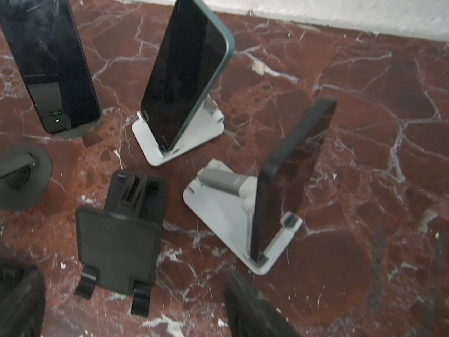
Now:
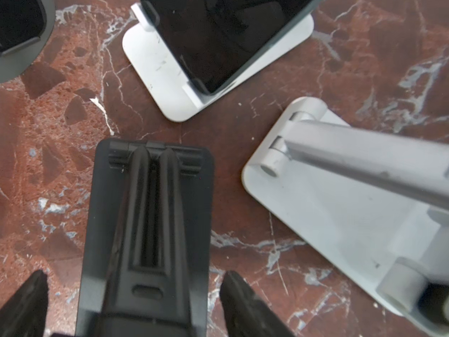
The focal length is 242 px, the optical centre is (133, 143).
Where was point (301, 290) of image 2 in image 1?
[210, 258]
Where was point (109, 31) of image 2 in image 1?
[126, 121]
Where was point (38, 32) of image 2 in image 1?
[95, 118]
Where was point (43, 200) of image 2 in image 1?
[83, 196]
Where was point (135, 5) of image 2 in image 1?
[138, 111]
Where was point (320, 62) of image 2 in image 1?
[229, 145]
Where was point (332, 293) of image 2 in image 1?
[226, 262]
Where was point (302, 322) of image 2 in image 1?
[208, 275]
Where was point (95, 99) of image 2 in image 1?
[115, 151]
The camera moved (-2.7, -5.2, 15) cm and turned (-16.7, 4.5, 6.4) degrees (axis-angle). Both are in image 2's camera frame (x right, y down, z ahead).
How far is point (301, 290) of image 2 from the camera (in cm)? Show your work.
Match in image 1: (210, 258)
Lens distortion: small, but non-square pixels can throw off triangulation
Depth ≈ 13.8 cm
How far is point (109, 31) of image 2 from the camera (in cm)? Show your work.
Match in image 1: (126, 121)
Lens distortion: small, but non-square pixels can throw off triangulation
Depth ≈ 16.4 cm
